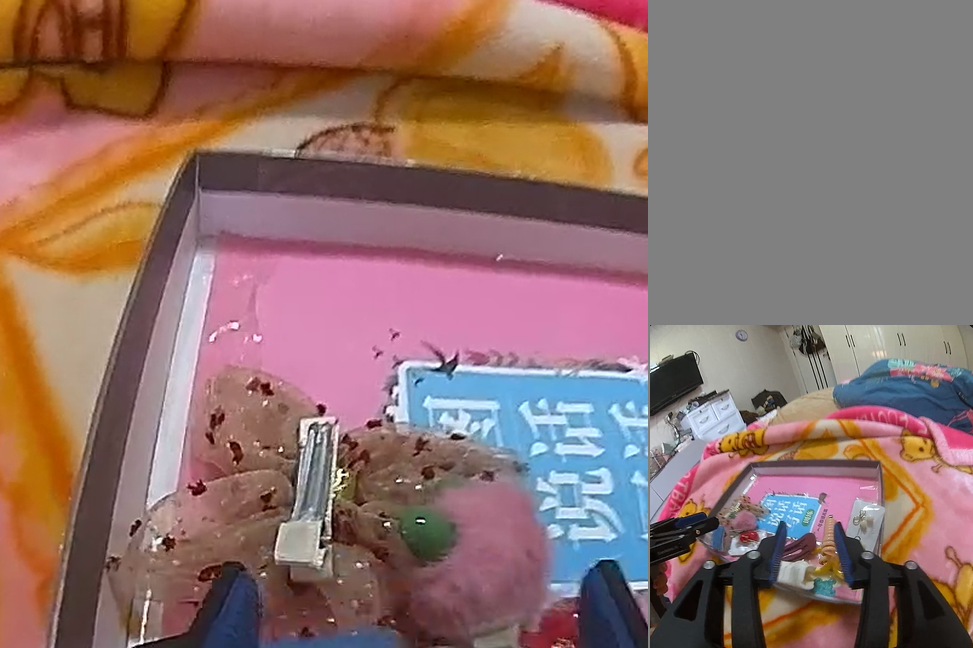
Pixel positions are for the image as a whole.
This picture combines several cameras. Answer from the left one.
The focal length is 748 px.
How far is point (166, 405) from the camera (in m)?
0.225
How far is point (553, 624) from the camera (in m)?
0.175
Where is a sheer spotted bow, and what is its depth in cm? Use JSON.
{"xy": [271, 503], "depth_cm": 18.2}
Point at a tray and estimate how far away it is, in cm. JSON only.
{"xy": [126, 406], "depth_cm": 19.4}
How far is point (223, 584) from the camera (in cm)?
11.0
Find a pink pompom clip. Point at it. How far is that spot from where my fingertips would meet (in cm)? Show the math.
Where the fingertips would meet: pixel (413, 596), depth ~ 13.1 cm
Pink pompom clip: pixel (490, 551), depth ~ 16.6 cm
Forward = object depth - fingertip depth = 16.6 - 13.1 = 3.5 cm
Right of the fingertips ~ 1.7 cm
Down from the fingertips ~ -0.1 cm
Straight-line distance = sqrt(forward**2 + right**2 + down**2) = sqrt(3.5**2 + 1.7**2 + (-0.1)**2) = 3.9 cm
